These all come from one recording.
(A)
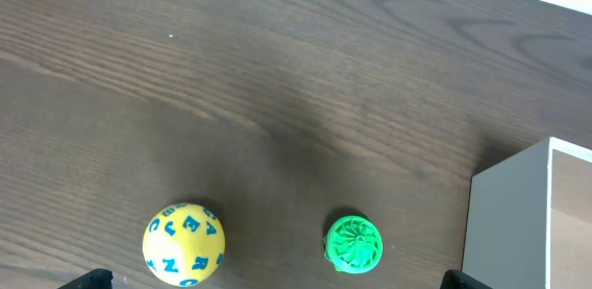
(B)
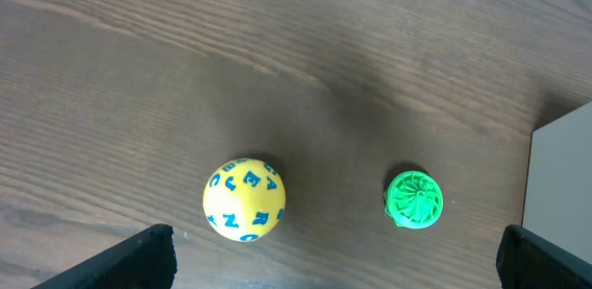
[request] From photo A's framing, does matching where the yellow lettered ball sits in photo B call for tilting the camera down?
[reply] yes
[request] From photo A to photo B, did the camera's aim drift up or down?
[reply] down
